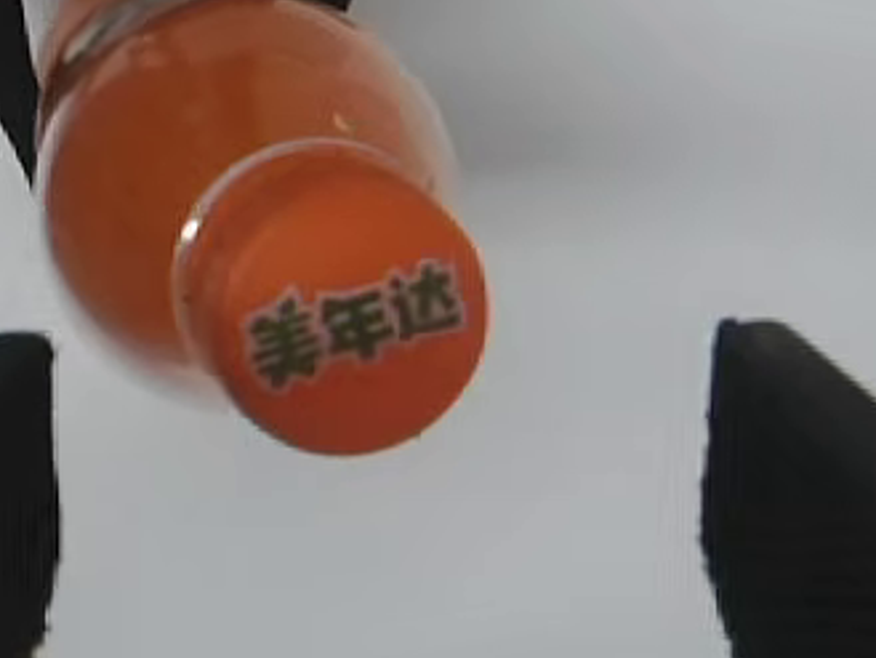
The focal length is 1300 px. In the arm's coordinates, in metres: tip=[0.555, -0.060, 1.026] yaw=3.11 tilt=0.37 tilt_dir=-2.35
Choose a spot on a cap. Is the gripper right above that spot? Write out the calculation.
Cap: at (347, 299)
Going straight down, the gripper lands at: (361, 390)
Gap right in the picture ~ -0.001 m
Gap up in the picture ~ 0.009 m
Picture right, in the arm's axes = (cos(yaw), sin(yaw)) = (cos(3.11), sin(3.11)) = (-1.000, 0.032)
Picture up, in the arm's axes = (-sin(yaw), cos(yaw)) = (-0.032, -1.000)
Move = gap right * picture right + gap up * picture up = -0.001 * (-1.000, 0.032) + 0.009 * (-0.032, -1.000) = (0.001, -0.009) m
Target = tip + move = (0.555, -0.060) + (0.001, -0.009) = (0.556, -0.069) m
Length of the move = sqrt(0.001**2 + (-0.009)**2) = 0.009 m
Lined up (within 0.02 m)? 0.009 < 0.02, so yes
